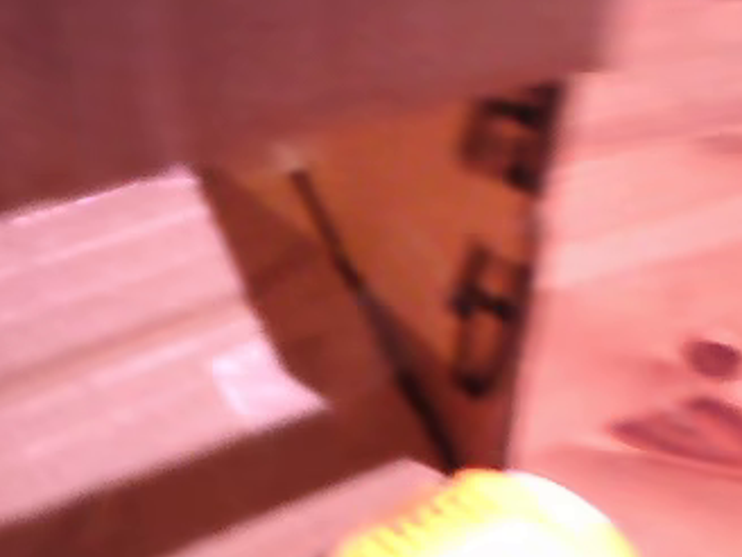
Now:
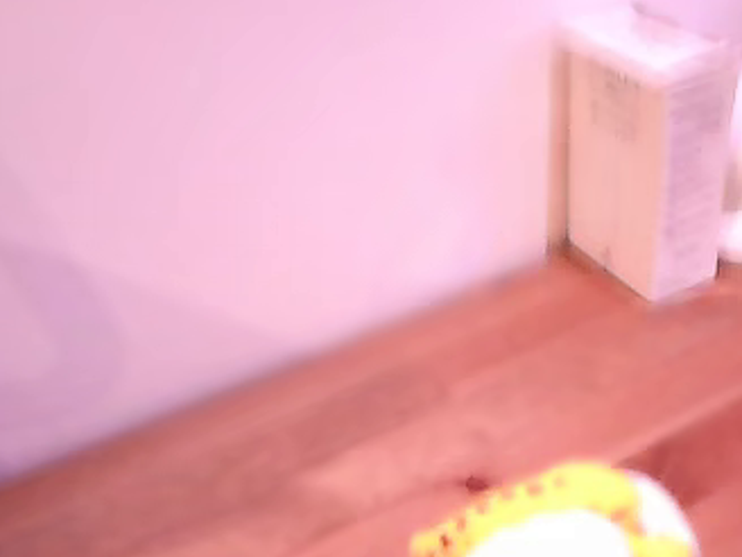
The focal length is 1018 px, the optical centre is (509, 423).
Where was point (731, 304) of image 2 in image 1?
out of view
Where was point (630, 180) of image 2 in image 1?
out of view
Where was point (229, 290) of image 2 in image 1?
out of view
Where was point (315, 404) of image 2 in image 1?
out of view
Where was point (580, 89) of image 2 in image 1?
out of view
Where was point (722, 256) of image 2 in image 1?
out of view
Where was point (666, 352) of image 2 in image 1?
out of view
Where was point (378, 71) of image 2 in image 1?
out of view
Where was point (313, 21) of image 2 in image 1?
out of view
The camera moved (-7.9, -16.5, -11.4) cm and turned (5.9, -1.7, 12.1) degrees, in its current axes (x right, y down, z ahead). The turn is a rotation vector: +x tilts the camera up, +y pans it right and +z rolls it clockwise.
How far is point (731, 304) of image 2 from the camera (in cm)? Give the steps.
Match in image 1: out of view, so can't triangulate
Depth ≈ 63.0 cm
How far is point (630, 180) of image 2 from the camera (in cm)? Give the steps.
Match in image 1: out of view, so can't triangulate
Depth ≈ 59.2 cm
